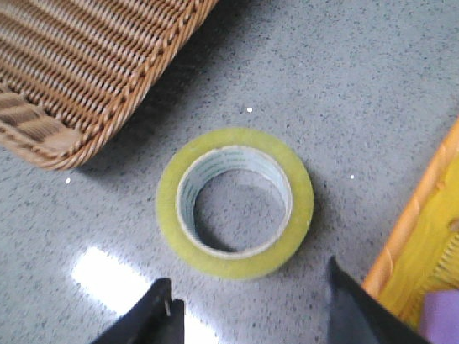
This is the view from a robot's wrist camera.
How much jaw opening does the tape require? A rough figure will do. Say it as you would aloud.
One hundred ten millimetres
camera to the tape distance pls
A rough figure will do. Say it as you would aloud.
Three hundred two millimetres
